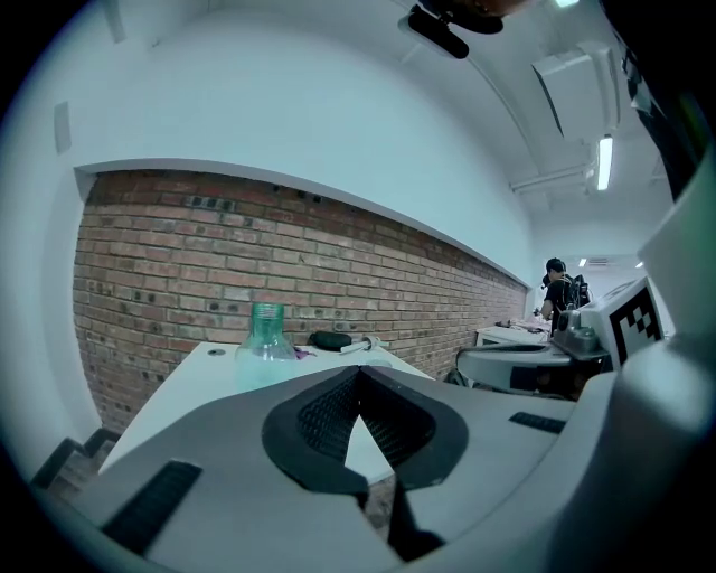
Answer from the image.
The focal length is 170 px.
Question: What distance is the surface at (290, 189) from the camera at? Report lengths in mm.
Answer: I'd say 670 millimeters.

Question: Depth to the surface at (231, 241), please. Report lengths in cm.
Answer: Depth: 57.4 centimeters.

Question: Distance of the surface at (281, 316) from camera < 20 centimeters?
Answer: Nope

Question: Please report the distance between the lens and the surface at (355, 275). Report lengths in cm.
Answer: 83.8 centimeters.

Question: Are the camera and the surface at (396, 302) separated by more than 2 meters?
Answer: Nope

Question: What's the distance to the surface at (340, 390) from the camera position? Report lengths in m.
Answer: It's about 0.083 meters away.

